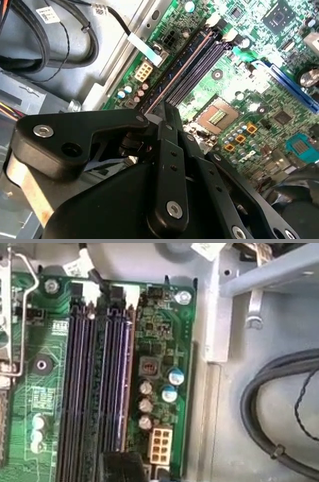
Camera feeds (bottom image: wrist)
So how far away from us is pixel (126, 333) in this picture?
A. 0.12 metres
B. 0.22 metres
B. 0.22 metres

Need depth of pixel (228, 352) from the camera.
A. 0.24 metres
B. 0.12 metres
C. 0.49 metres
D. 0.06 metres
A. 0.24 metres

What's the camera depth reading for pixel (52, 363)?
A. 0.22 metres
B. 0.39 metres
A. 0.22 metres

